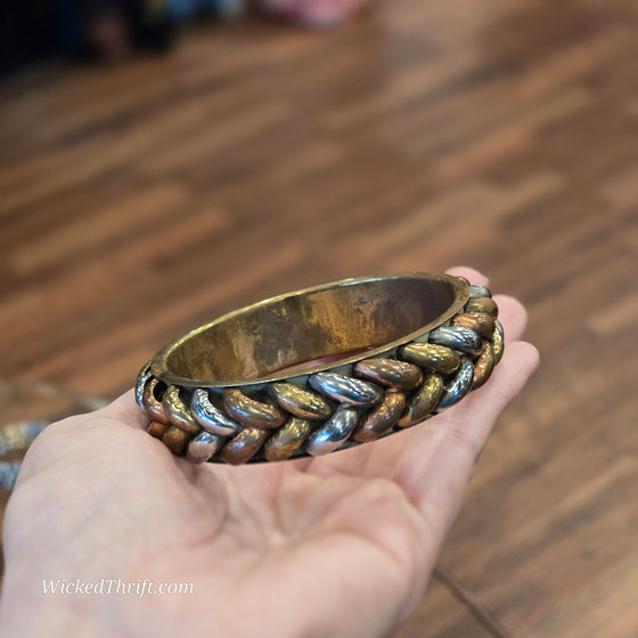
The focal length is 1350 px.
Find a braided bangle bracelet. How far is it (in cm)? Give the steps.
Pixel: (320, 369)
Edges: (146, 414), (498, 325)
Size in pixels = √((498 - 146)² + (414 - 325)²) = 363 px
True size ≈ 7.7 cm
Depth = focal length · true size / size in pixels = 1350 · 7.7 / 363 = 28.6 cm
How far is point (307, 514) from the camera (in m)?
0.280
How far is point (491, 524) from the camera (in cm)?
32.1
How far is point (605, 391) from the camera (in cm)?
41.6
